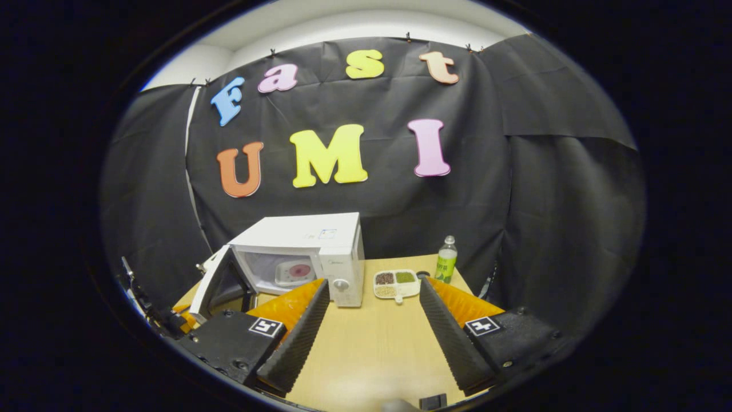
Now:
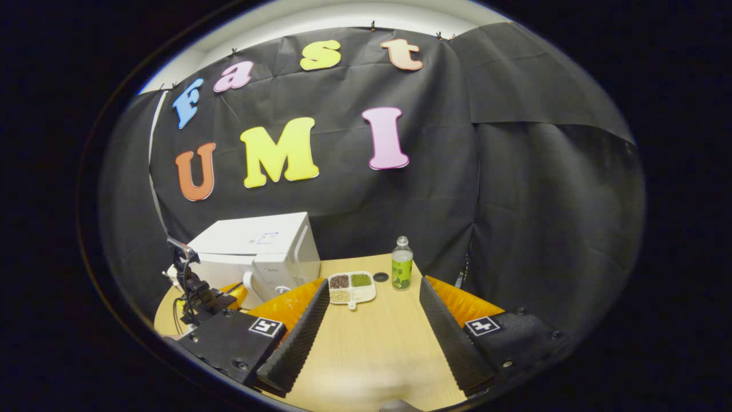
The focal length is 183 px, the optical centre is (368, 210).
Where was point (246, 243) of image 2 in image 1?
[305, 238]
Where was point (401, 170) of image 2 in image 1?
[442, 178]
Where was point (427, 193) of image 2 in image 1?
[465, 200]
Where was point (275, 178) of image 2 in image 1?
[325, 180]
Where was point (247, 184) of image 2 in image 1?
[296, 184]
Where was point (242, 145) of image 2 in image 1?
[291, 146]
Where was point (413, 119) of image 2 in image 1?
[453, 130]
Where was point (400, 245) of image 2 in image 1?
[447, 243]
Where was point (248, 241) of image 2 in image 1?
[307, 236]
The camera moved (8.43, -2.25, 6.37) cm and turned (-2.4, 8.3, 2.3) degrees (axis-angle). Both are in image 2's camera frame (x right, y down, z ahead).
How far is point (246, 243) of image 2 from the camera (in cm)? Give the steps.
In image 1: (305, 238)
Lens distortion: too large to triangulate
Estimated depth ≈ 42.5 cm
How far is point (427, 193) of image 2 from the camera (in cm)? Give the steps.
In image 1: (465, 200)
Lens distortion: too large to triangulate
Estimated depth ≈ 82.6 cm
